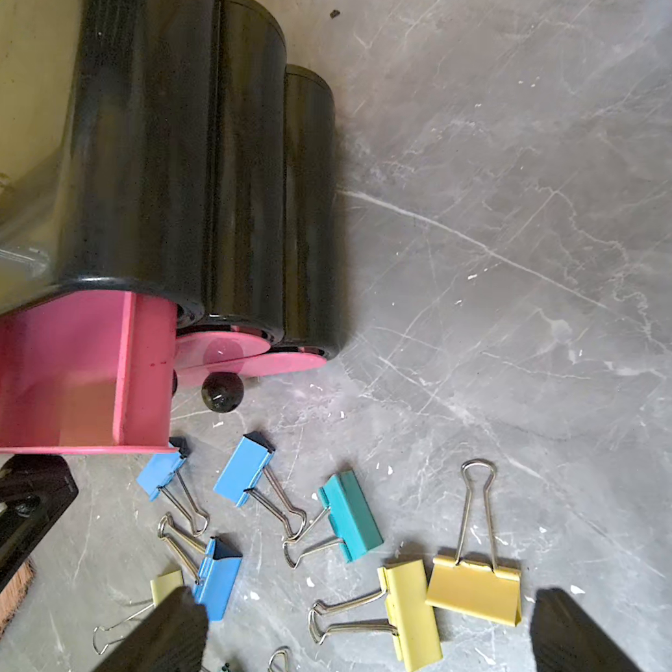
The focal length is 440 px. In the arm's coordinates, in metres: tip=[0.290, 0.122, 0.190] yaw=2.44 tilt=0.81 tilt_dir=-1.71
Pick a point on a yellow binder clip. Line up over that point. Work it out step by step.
Yellow binder clip: at (413, 628)
Going straight down, the gripper lands at: (520, 515)
Gap right in the image: about -0.061 m
Gap up in the image: about -0.062 m
Image right, in the arm's axes = (cos(yaw), sin(yaw)) = (cos(2.44), sin(2.44)) = (-0.764, 0.645)
Image up, in the arm's axes = (-sin(yaw), cos(yaw)) = (-0.645, -0.764)
Move = gap right * image right + gap up * image up = -0.061 * (-0.764, 0.645) + (-0.062) * (-0.645, -0.764) = (0.087, 0.008) m
New position = tip + move = (0.290, 0.122) + (0.087, 0.008) = (0.377, 0.130) m
Distance to move = sqrt(0.087^2 + 0.008^2) = 0.087 m
Lined up to begin with (within 0.02 m)? 0.087 >= 0.02, so no
